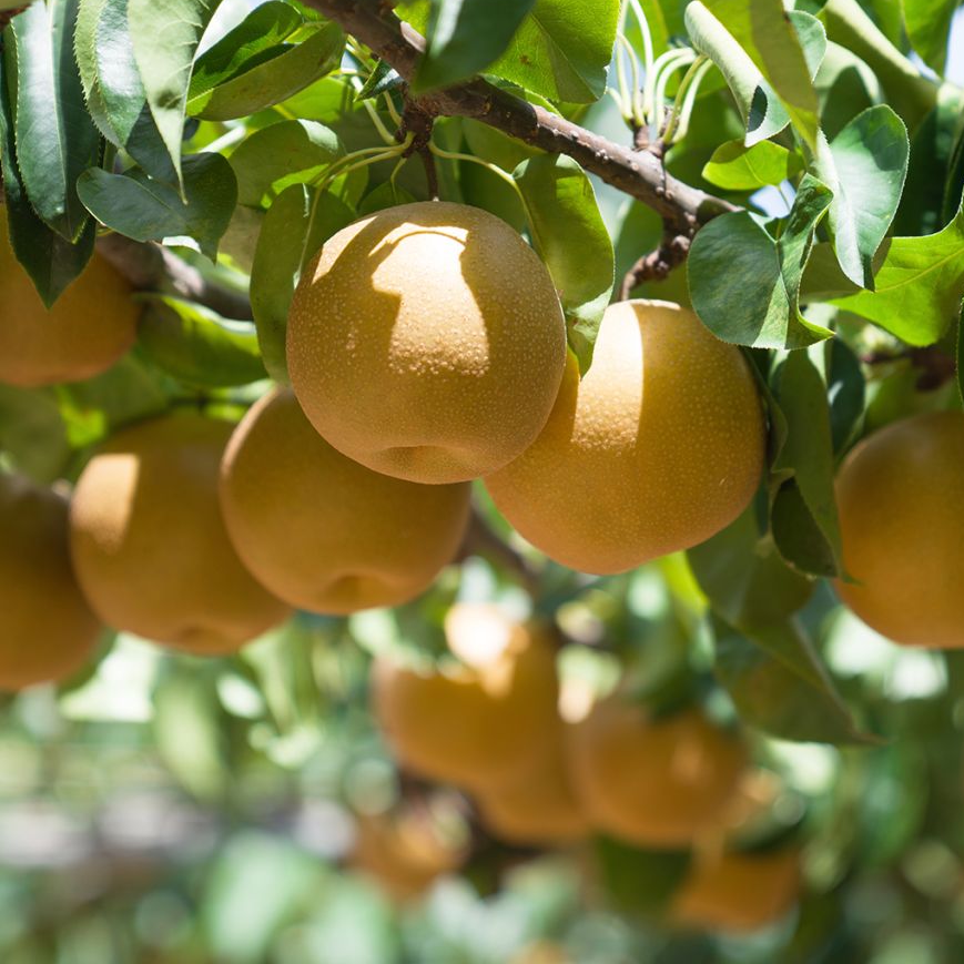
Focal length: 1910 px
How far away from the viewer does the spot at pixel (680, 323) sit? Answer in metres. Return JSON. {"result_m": 0.682}
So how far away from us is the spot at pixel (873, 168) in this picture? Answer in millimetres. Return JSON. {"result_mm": 623}
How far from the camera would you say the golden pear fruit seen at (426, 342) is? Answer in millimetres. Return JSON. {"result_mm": 585}
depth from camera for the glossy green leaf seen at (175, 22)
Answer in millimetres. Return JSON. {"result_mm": 584}
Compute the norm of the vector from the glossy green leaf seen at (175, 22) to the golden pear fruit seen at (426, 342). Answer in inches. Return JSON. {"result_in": 4.9}
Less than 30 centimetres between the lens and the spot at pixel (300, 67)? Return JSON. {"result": false}
